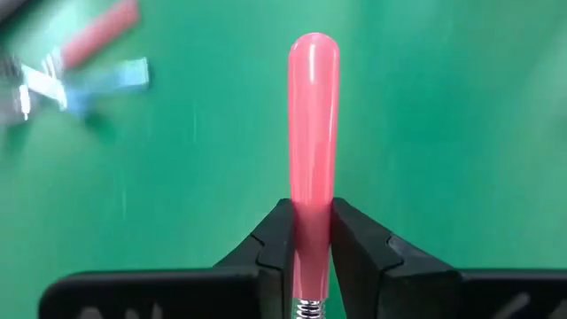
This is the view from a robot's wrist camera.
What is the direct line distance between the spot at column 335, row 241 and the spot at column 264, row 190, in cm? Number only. 10.2
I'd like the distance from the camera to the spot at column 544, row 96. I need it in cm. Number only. 20.4
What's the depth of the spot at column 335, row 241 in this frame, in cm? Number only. 9.2
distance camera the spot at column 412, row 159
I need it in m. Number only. 0.189
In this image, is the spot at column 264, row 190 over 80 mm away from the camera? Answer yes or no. Yes.
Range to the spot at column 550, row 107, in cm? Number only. 19.8
